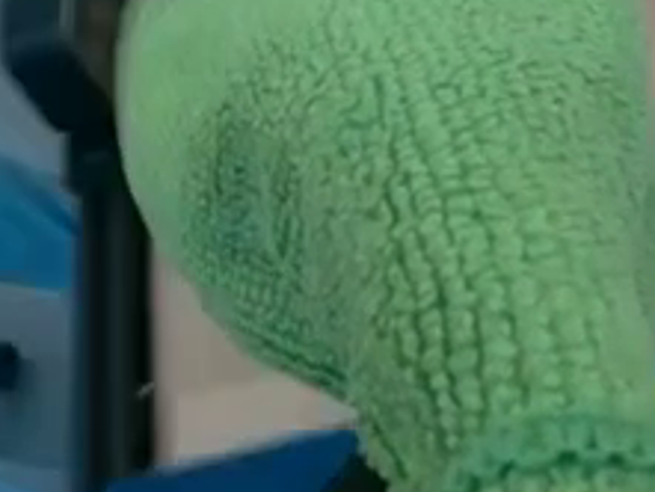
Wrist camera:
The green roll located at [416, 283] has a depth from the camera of 83 mm.
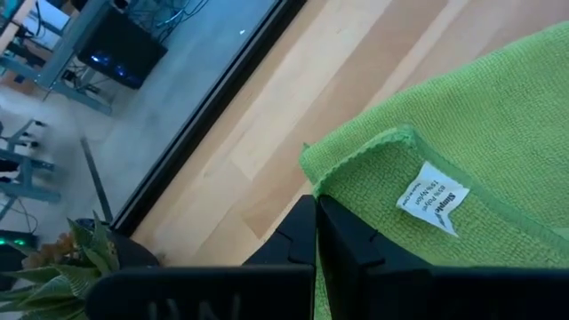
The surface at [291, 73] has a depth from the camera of 288 mm.
